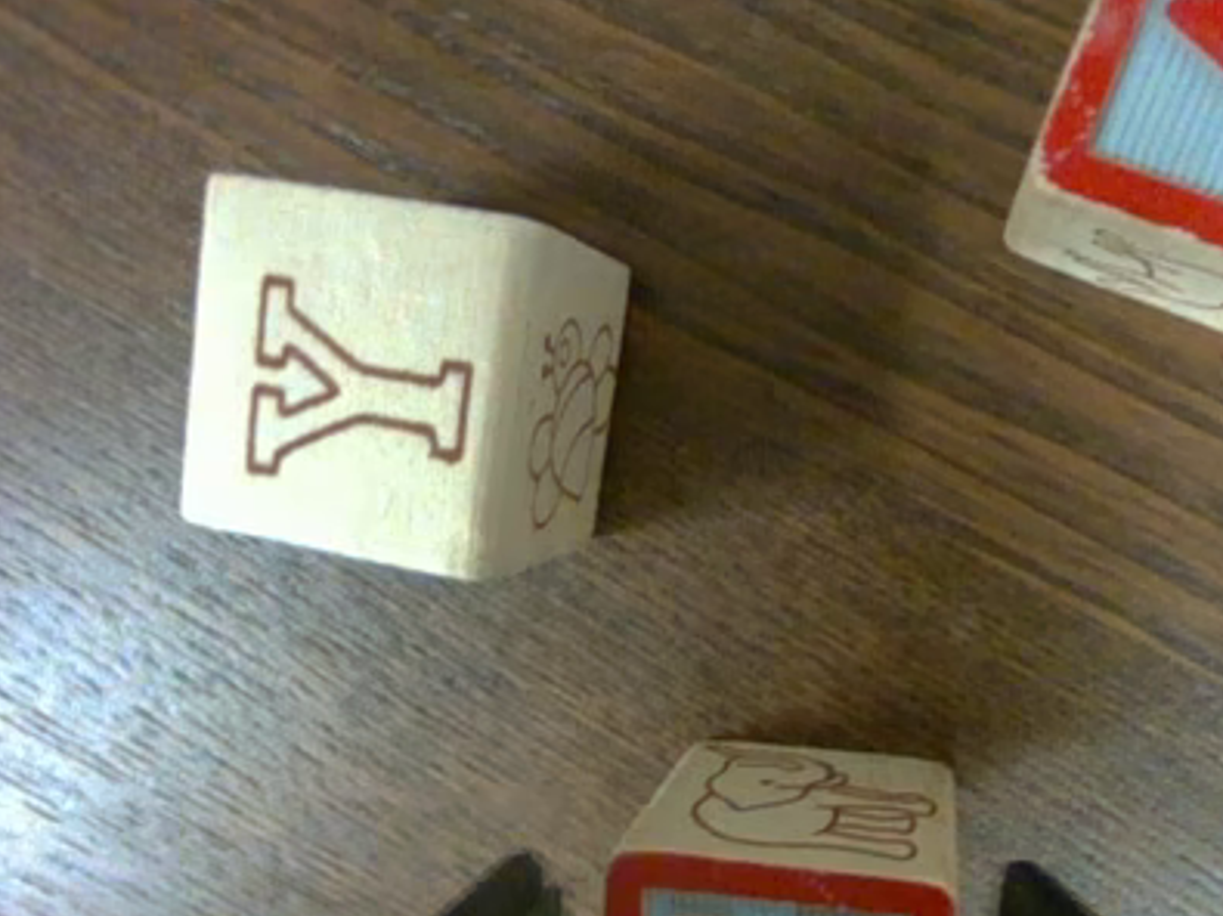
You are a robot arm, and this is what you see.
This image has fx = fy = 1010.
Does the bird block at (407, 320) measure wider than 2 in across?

no

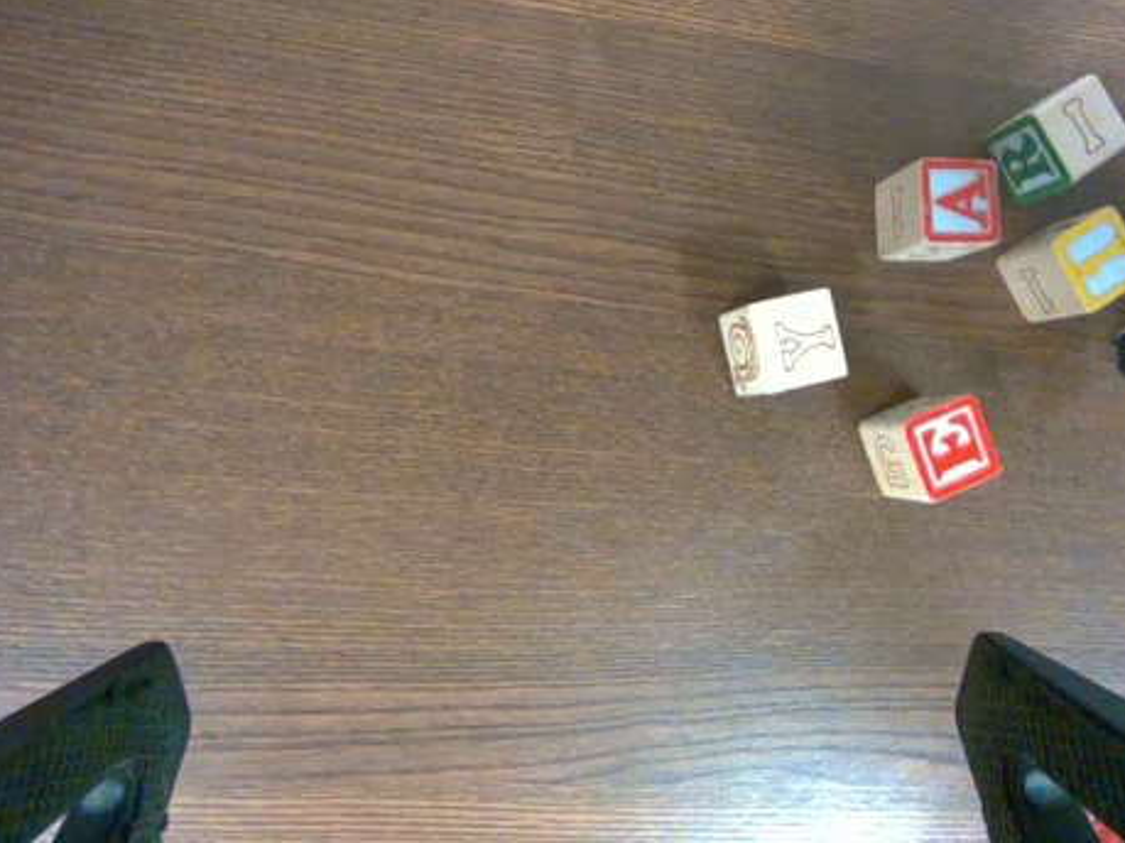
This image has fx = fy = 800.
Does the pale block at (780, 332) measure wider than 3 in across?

no

